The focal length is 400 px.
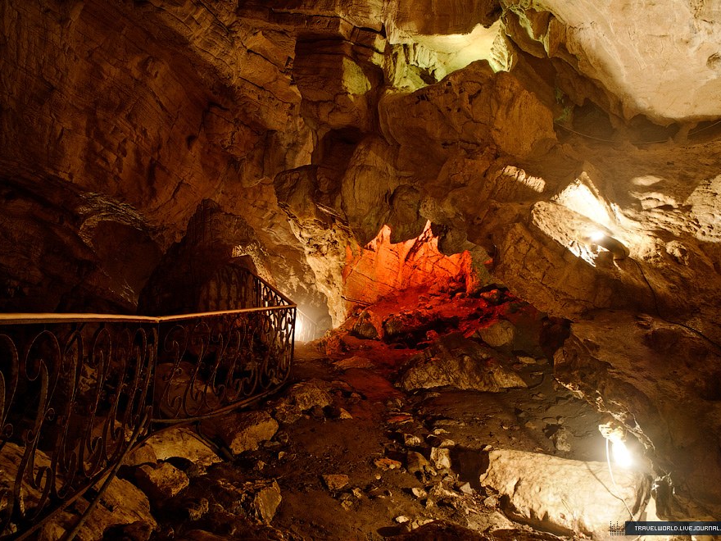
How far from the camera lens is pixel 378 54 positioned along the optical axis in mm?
8467

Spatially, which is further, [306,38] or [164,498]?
[306,38]

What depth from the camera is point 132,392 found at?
291 cm

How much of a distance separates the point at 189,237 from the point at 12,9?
4948 mm

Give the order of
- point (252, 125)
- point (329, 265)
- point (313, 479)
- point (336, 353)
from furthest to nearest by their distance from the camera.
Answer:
1. point (329, 265)
2. point (336, 353)
3. point (252, 125)
4. point (313, 479)

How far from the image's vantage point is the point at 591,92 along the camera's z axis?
6.16 m

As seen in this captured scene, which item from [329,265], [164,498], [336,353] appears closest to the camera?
[164,498]

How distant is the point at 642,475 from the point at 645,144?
12.4 ft

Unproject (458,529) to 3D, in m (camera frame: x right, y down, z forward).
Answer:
(0.70, 1.87, 2.92)

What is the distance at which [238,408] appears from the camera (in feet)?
16.4

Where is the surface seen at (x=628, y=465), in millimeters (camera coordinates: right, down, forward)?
(2777, 2026, 4291)

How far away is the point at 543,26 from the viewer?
5908 millimetres

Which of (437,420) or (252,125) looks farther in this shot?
(252,125)

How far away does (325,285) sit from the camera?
515 inches

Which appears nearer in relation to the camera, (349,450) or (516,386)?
(349,450)

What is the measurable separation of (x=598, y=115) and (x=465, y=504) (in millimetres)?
6430

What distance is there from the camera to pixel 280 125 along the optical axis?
27.3 feet

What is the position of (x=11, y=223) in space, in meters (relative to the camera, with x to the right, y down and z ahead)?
(-5.53, -0.75, 6.14)

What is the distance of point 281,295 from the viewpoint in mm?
6031

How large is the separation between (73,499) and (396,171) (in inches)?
340

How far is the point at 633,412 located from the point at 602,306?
1371 millimetres

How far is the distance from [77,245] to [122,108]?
8.96 feet

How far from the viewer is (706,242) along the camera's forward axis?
12.9ft
